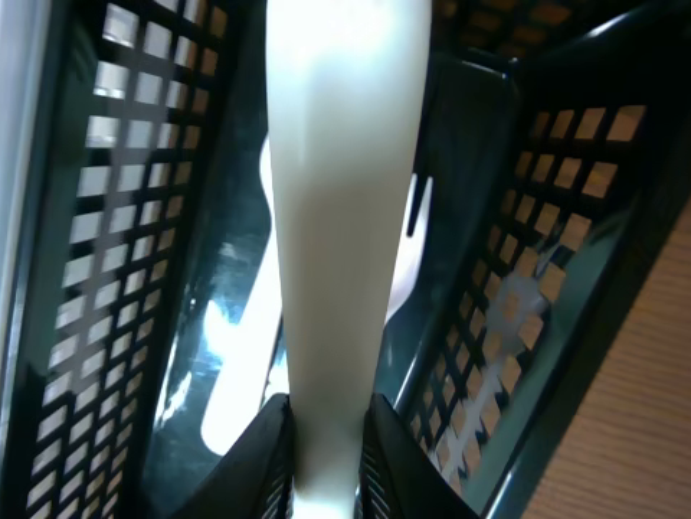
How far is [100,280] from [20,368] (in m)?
0.03

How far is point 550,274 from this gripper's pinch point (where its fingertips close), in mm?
62

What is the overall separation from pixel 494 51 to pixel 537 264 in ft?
0.24

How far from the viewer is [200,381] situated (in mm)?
191

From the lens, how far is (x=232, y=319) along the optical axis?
0.18m

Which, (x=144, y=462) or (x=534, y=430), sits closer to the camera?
(x=534, y=430)

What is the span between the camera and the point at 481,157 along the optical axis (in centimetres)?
16.5

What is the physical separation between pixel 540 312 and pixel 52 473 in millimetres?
148

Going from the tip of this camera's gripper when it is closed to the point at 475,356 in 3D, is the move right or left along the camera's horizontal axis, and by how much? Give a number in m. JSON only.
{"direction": "right", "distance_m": 0.041}

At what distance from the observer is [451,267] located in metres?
0.17

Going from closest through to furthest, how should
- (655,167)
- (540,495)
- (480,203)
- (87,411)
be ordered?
(655,167) → (87,411) → (480,203) → (540,495)

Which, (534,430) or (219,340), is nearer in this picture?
(534,430)

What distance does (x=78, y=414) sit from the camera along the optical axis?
141 mm

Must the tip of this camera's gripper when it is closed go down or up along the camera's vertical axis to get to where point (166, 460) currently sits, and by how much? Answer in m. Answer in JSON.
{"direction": "down", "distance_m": 0.055}

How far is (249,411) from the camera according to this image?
0.624 ft

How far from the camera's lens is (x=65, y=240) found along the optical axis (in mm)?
107

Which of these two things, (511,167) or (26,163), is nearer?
(26,163)

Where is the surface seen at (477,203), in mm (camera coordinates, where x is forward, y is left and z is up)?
(169, -47, 20)

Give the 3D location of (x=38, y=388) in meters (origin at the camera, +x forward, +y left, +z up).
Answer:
(0.115, 0.079, -0.033)

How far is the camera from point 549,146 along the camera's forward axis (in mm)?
131

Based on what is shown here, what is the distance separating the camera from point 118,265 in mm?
135

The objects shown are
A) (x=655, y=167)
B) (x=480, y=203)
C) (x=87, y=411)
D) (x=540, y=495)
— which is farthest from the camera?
(x=540, y=495)

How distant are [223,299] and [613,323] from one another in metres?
0.13

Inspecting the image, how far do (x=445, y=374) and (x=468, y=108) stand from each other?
0.09 meters

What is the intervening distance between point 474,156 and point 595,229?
0.242 ft

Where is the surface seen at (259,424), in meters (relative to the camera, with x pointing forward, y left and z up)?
(0.075, 0.014, -0.027)

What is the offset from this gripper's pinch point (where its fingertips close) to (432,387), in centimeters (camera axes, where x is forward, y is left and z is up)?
(6.8, -3.4, -1.0)
